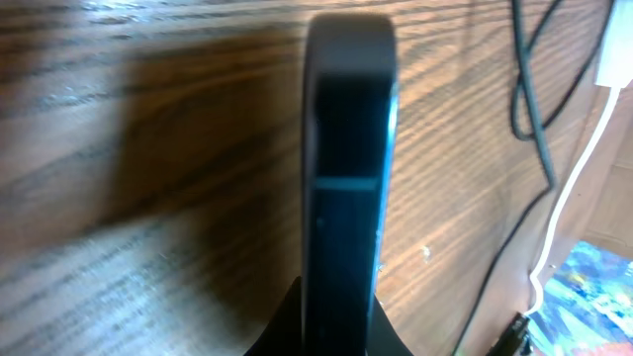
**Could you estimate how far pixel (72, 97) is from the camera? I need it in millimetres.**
approximately 71 mm

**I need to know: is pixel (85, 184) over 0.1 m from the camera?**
no

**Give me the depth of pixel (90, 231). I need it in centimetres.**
approximately 8.2 cm

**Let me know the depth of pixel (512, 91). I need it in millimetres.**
approximately 223 mm

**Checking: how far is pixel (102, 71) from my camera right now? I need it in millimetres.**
approximately 73 mm

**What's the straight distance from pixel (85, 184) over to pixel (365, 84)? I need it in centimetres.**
approximately 7.4 cm

